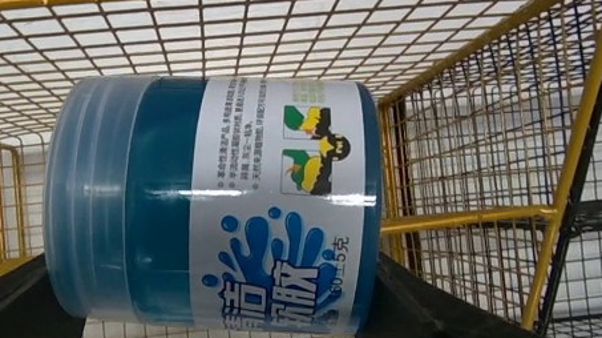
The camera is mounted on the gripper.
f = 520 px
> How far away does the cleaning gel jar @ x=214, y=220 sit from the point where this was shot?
approx. 4.0 inches
